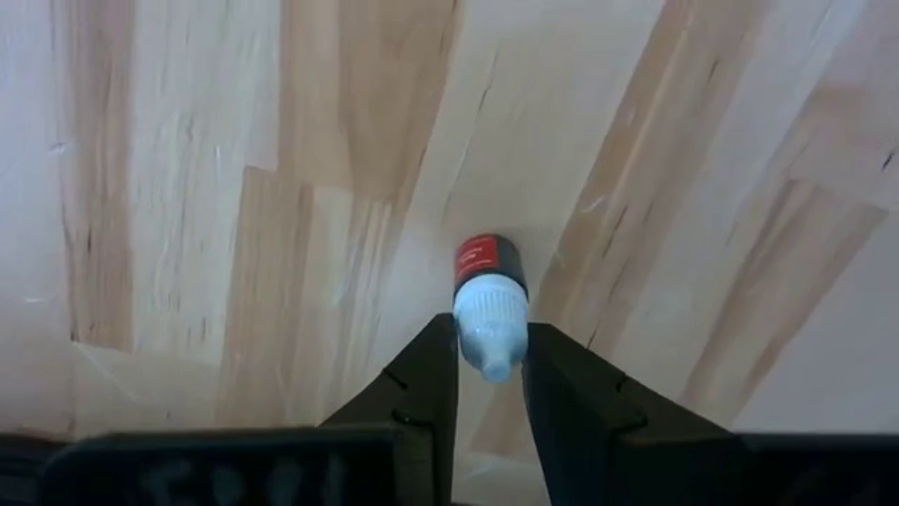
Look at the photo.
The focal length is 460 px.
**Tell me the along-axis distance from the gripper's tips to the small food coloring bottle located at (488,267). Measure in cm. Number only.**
0.7

